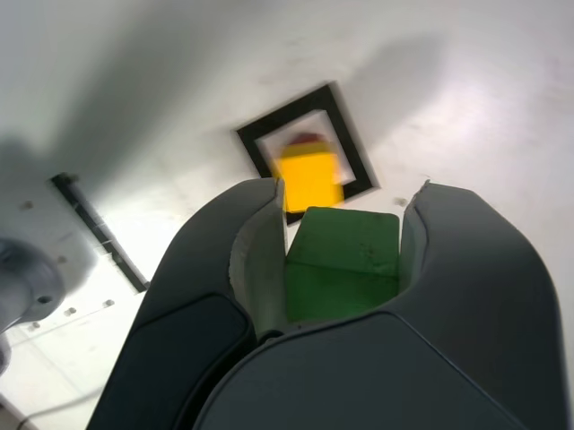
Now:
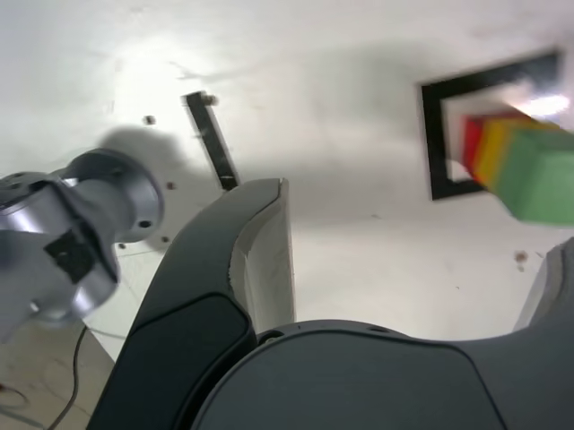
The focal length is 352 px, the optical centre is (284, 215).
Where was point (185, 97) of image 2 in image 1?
[50, 180]
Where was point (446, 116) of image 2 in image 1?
[265, 151]
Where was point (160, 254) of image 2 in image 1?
[72, 326]
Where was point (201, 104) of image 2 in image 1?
[64, 184]
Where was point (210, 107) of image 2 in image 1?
[73, 185]
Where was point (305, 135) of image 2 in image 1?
[158, 192]
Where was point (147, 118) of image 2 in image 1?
[27, 204]
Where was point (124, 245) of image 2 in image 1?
[37, 324]
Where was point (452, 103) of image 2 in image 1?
[265, 140]
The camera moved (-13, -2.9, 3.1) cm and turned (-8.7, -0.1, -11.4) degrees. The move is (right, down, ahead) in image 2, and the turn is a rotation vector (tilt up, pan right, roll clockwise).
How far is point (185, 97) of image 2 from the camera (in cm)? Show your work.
Same point in image 1: (50, 180)
Lens distortion: small
Without the rotation = (50, 180) rotated by (8.7, 0.1, 11.4) degrees = (59, 77)
Parallax in x = 59 - 185 = -126 px
Pixels from centre = 59 - 284 = -225 px
Depth = (focal length * move right - pixels from centre * move ahead) / parallax = (352 * (-13) - (-225) * 3.1) / (-126) = (-4576 - (-697.5)) / (-126) = -3878.5 / (-126) = 30.8 cm
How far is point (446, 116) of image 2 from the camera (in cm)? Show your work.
Same point in image 1: (265, 151)
Lens distortion: small
Without the rotation = (265, 151) rotated by (8.7, 0.1, 11.4) degrees = (284, 92)
Parallax in x = 284 - 446 = -162 px
Pixels from centre = 284 - 284 = 0 px
Depth = (focal length * move right - pixels from centre * move ahead) / parallax = (352 * (-13) - 0 * 3.1) / (-162) = (-4576 - 0) / (-162) = -4576 / (-162) = 28.2 cm
